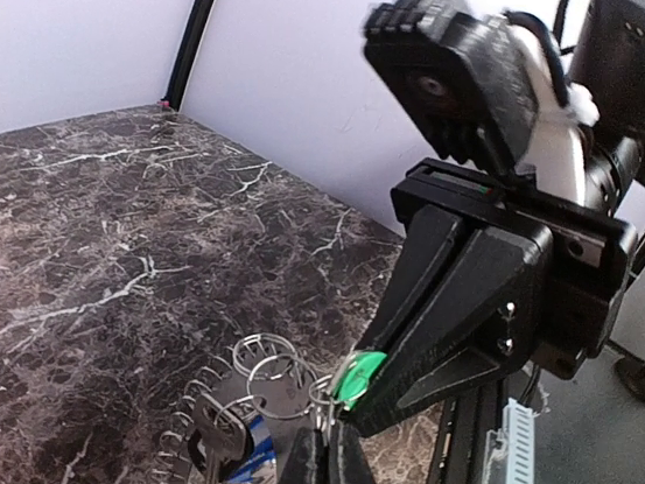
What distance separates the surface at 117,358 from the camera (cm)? 28.8 centimeters
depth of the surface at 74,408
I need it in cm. 23.6 centimeters
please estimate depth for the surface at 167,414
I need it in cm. 27.0 centimeters
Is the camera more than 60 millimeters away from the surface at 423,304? yes
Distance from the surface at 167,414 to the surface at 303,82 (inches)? 25.5 inches
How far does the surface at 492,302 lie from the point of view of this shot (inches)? 4.5 inches
